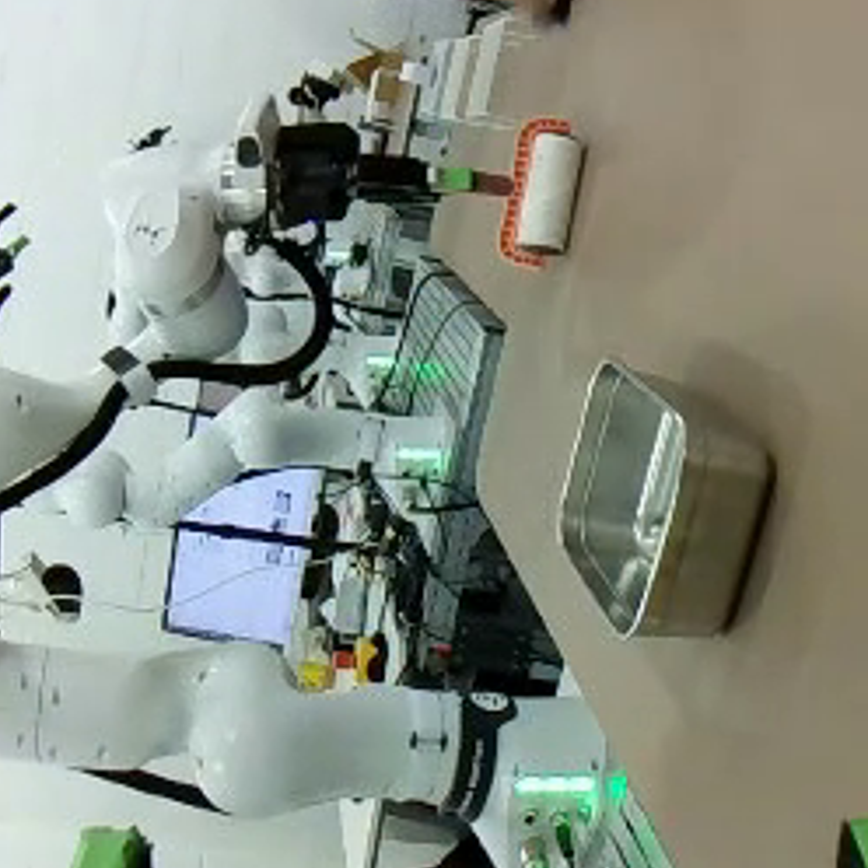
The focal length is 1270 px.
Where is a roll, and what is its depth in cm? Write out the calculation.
Pixel: (558, 155)
Opposite edges: (538, 251), (560, 134)
Size in the image = sqrt((560 - 538)^2 + (251 - 134)^2) = 119 px
Actual size: about 10.7 cm
Distance = focal length * actual size / size in the image = 1270 * 10.7 / 119 = 114.2 cm
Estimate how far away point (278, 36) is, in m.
3.60
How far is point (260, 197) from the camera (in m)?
1.13
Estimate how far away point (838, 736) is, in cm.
55.2
